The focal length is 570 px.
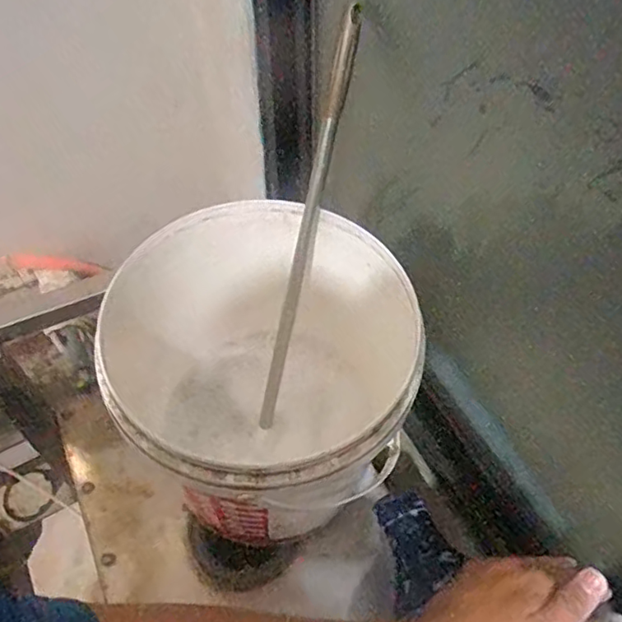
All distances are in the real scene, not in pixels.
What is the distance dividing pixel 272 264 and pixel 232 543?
34.2 cm

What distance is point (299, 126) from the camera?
0.784 meters

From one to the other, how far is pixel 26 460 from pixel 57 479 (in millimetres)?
83

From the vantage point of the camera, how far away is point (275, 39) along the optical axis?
70.8cm

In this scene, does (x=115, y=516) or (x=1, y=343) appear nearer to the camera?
(x=115, y=516)

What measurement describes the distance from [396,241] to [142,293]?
293 mm

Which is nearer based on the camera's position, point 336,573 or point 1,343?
point 336,573

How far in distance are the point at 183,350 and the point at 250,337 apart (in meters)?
0.085

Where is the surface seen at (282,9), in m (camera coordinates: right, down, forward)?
(-0.033, -0.354, 0.671)

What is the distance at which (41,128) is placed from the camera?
34.00 inches

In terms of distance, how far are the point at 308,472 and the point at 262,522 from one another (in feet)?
0.902

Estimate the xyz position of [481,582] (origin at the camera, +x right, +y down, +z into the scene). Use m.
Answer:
(0.124, 0.196, 0.414)

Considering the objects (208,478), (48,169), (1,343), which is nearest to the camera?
(208,478)

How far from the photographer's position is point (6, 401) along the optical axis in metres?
1.193

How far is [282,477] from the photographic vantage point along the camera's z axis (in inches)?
18.01

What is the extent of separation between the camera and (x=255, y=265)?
673 mm

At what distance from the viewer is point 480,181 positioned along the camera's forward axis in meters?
0.646

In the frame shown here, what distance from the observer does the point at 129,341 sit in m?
0.678

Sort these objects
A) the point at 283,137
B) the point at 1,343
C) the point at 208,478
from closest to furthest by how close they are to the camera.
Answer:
1. the point at 208,478
2. the point at 283,137
3. the point at 1,343

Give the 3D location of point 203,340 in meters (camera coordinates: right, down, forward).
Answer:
(-0.135, 0.037, 0.719)

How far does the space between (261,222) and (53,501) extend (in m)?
1.063

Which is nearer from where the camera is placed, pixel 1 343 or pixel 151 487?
pixel 151 487

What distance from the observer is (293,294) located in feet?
2.114
